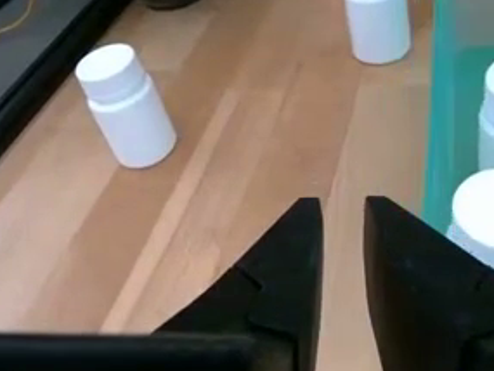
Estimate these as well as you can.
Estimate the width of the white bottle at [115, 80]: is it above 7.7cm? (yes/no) no
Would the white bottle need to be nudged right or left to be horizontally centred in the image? right
